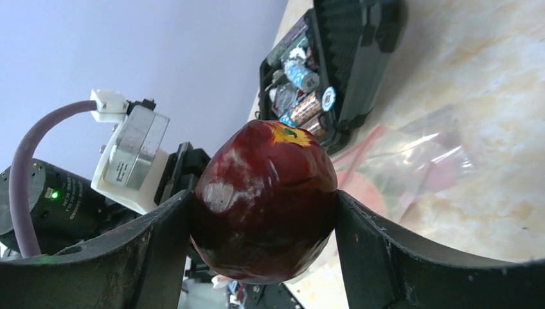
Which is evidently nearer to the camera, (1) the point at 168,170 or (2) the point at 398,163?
(1) the point at 168,170

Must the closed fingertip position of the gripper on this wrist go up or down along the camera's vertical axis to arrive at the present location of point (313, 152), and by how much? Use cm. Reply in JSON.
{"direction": "up", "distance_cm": 2.2}

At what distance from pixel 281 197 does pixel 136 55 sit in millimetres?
753

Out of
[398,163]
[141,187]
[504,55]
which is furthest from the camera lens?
[398,163]

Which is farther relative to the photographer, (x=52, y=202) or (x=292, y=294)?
(x=292, y=294)

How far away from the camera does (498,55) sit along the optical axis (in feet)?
1.072

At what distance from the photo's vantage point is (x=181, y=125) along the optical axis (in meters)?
0.815

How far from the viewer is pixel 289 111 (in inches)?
21.20

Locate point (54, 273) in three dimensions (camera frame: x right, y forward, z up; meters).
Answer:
(-0.039, 0.048, -0.021)

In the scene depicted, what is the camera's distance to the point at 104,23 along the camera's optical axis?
666mm

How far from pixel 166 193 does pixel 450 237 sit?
318 mm

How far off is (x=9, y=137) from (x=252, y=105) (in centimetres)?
61.7

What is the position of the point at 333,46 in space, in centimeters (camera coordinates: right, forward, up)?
(11.0, 50.4, 20.0)

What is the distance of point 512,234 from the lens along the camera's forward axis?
278mm

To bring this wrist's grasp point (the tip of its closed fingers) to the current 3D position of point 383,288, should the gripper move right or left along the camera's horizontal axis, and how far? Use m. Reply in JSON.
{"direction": "right", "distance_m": 0.037}

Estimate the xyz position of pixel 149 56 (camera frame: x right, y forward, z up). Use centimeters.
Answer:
(-32.6, 73.0, 26.4)

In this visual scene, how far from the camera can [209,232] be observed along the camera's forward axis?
12.3 centimetres

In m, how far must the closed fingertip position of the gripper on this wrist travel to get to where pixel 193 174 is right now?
0.087

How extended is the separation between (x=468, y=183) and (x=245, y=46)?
716 millimetres

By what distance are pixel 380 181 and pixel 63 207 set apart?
15.08 inches

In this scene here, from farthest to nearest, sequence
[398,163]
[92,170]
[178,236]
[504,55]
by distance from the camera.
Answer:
1. [92,170]
2. [398,163]
3. [504,55]
4. [178,236]

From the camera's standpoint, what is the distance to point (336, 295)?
0.433 meters

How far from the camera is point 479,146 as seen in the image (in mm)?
321

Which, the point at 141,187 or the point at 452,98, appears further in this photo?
the point at 452,98

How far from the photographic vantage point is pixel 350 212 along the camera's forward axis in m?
0.115

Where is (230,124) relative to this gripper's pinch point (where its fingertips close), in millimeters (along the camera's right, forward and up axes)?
(-131, 741, 122)

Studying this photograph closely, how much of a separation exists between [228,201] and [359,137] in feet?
1.292
